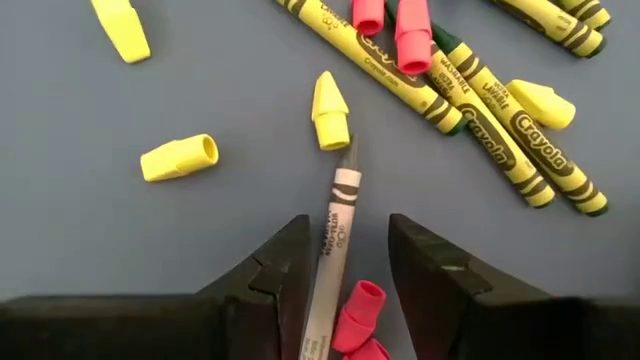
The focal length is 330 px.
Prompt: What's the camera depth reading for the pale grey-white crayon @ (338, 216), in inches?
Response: 4

